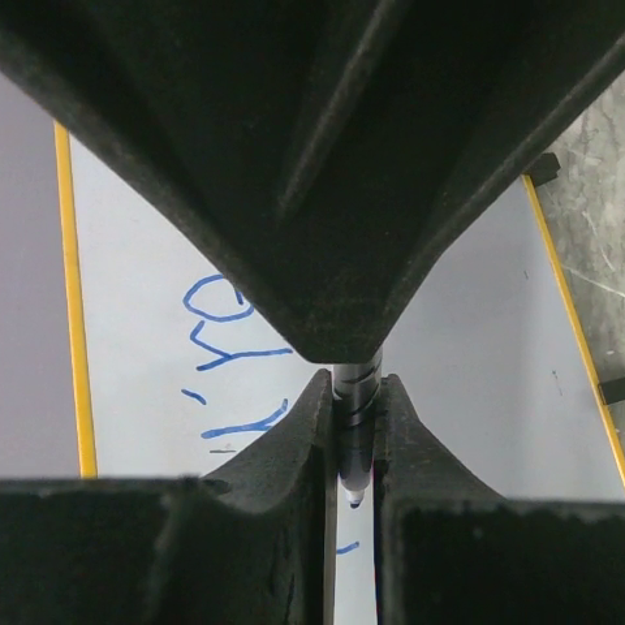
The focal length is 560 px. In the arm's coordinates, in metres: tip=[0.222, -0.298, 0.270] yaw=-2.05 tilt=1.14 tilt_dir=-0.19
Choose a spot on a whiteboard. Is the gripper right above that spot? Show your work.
Whiteboard: pixel (199, 376)
Where the gripper would land: (569, 399)
Offset right in the picture ≈ -0.128 m
Offset up in the picture ≈ 0.007 m
Picture right, in the arm's axes = (cos(yaw), sin(yaw)) = (cos(-2.05), sin(-2.05)) = (-0.461, -0.887)
Picture up, in the arm's axes = (-sin(yaw), cos(yaw)) = (0.887, -0.461)
Move = offset right × picture right + offset up × picture up = -0.128 × (-0.461, -0.887) + 0.007 × (0.887, -0.461) = (0.065, 0.110) m
New position = tip + move = (0.222, -0.298) + (0.065, 0.110) = (0.287, -0.188) m
Length of the move = √(0.065² + 0.110²) = 0.128 m
Lined up (within 0.02 m)? 0.128 ≥ 0.02, so no
